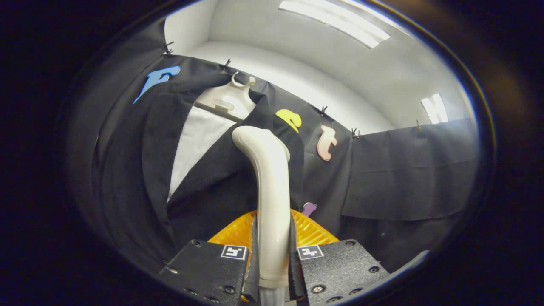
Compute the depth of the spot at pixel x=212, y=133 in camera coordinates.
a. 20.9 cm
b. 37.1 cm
a
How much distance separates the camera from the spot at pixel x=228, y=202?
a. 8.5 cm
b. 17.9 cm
b
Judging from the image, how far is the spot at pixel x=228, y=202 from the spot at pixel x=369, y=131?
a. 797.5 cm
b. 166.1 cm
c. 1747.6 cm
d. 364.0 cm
b
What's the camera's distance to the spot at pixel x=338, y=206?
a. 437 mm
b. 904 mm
b
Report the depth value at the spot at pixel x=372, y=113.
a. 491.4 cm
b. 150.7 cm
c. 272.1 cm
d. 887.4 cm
b
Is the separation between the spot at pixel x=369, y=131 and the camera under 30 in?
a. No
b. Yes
a
